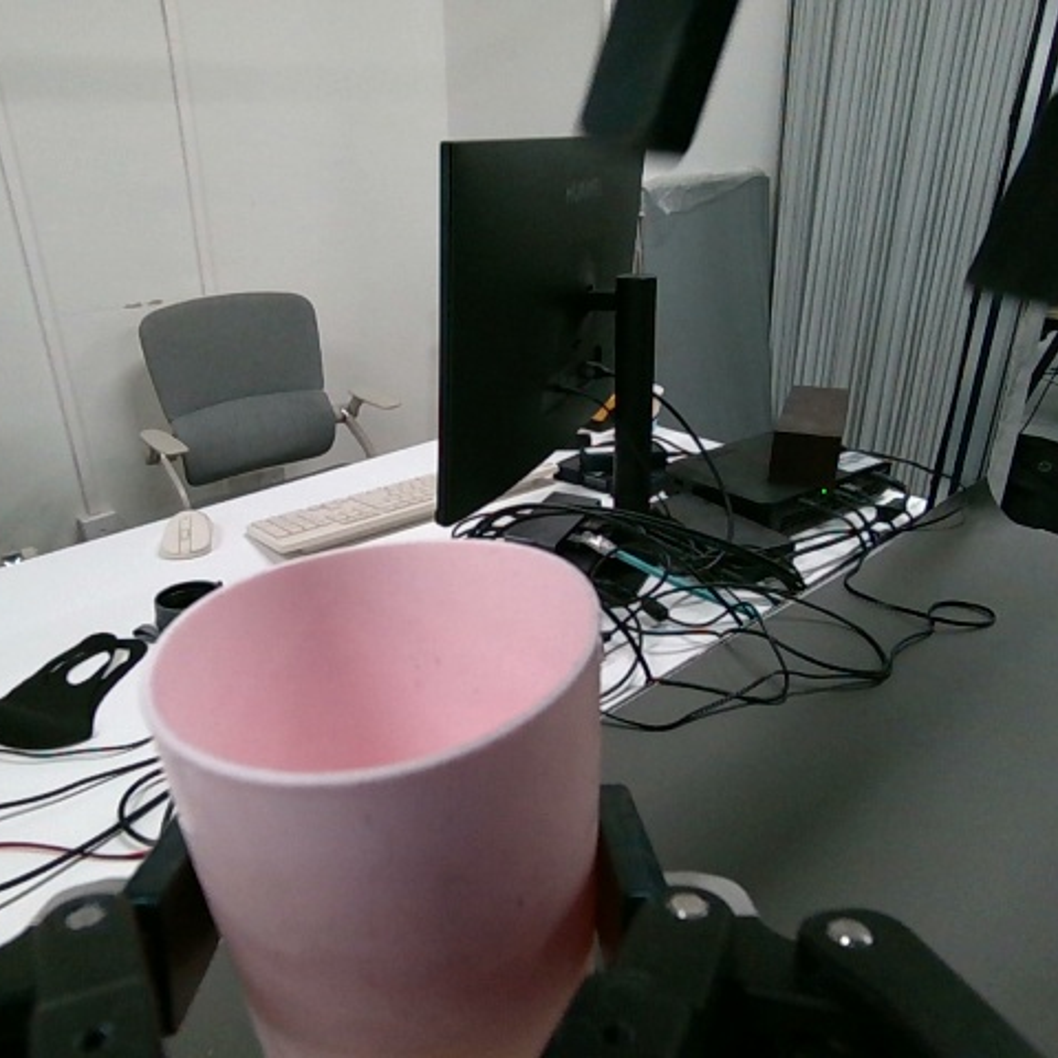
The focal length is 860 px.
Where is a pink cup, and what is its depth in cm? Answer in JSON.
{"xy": [375, 715], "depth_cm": 16.3}
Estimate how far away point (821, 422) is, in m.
1.097
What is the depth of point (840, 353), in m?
2.354
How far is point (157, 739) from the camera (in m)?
0.111
